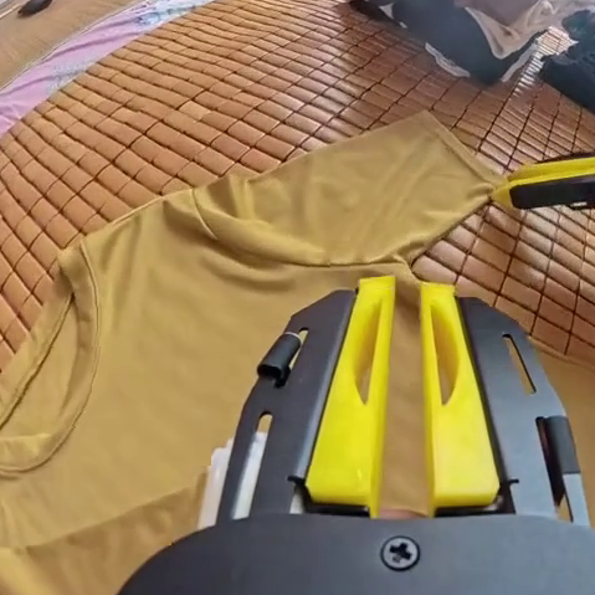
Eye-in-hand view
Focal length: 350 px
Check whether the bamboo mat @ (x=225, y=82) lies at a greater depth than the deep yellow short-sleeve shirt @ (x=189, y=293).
Yes.
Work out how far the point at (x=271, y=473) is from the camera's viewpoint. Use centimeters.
About 6.8cm.
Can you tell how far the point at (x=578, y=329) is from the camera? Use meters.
About 0.235m.
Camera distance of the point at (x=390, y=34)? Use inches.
About 17.4in.
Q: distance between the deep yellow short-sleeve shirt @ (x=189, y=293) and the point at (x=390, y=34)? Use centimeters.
About 48.5cm.
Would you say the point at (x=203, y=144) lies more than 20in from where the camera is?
No.
